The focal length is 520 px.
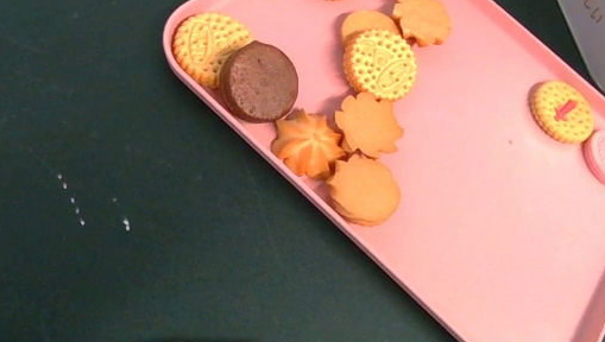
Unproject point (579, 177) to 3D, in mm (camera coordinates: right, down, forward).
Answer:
(186, 4, 343)

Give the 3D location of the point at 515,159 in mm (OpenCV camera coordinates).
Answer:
(139, -8, 334)

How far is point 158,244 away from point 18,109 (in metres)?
0.100

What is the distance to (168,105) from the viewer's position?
286mm

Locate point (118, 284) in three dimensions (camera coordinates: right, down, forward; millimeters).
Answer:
(-86, 53, 245)

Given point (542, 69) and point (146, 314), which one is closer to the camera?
point (146, 314)

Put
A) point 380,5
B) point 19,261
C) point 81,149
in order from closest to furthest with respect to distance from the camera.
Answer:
point 19,261, point 81,149, point 380,5

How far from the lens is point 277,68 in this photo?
0.283 m

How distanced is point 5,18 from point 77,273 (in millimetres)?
149

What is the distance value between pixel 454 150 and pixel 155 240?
18.7cm

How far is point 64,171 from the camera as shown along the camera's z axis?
0.258 meters

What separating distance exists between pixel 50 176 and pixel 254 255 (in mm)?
108

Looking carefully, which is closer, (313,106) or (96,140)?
(96,140)

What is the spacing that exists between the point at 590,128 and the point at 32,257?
1.148 feet

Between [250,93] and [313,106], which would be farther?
[313,106]

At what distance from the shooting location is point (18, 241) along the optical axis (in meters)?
0.241

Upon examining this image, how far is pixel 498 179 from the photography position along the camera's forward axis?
32.5 centimetres

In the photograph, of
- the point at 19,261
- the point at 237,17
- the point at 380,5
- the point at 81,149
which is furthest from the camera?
the point at 380,5

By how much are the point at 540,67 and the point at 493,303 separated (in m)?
0.184

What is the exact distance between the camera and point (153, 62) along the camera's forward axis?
0.294 m

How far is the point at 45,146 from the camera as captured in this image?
0.854 feet

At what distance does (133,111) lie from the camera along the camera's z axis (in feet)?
0.918

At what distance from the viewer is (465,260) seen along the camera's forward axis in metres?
0.296
